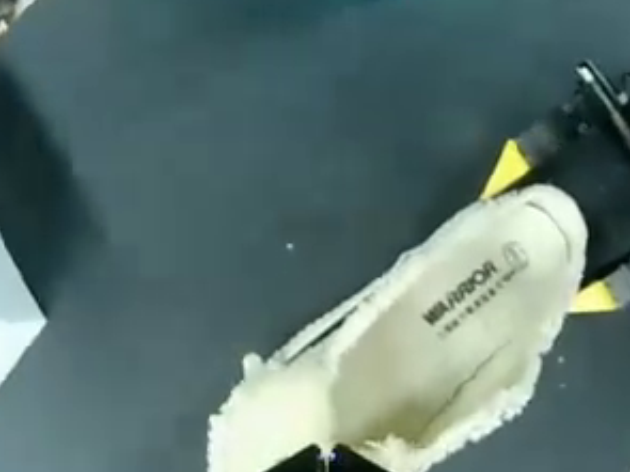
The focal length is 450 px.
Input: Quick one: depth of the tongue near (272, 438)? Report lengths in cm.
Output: Close to 17.6 centimeters.
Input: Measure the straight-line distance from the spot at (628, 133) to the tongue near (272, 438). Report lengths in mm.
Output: About 240 millimeters.
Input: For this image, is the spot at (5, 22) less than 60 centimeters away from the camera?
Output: Nope
